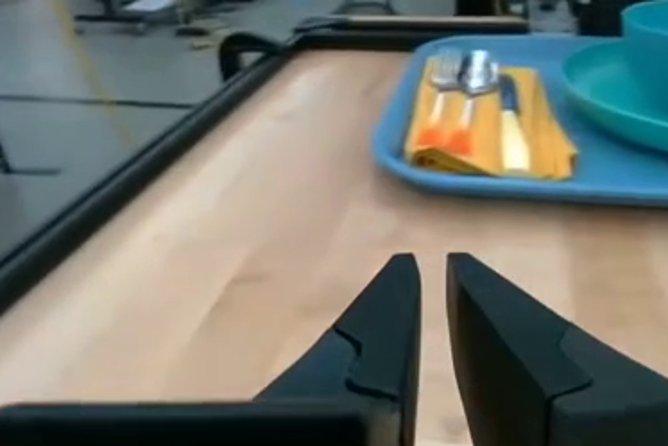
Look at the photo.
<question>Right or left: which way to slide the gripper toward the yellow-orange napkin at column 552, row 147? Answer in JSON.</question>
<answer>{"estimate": "right"}</answer>
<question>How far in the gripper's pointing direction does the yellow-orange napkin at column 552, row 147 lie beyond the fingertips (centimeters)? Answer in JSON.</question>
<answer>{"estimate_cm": 32.3}</answer>
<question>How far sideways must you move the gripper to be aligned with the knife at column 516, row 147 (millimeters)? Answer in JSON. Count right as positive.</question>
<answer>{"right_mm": 97}</answer>
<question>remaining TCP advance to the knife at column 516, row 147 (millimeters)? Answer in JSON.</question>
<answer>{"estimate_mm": 318}</answer>
